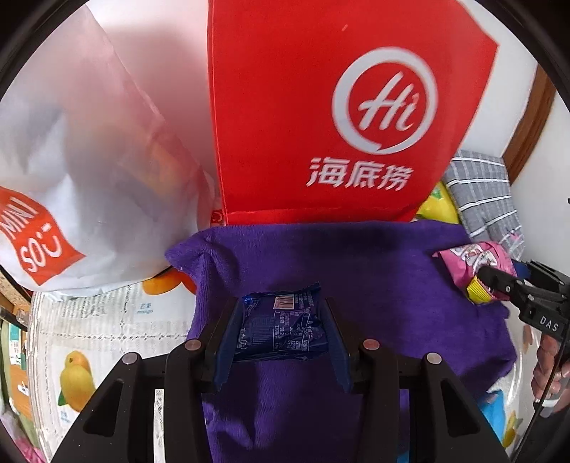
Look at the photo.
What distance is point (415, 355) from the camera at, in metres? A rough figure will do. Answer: 0.16
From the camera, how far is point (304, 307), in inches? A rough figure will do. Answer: 5
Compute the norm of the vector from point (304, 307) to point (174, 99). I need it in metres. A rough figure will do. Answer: 0.22
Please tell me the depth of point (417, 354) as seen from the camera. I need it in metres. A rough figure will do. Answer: 0.16
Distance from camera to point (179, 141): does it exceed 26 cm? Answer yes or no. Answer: no
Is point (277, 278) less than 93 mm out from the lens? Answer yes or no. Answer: no
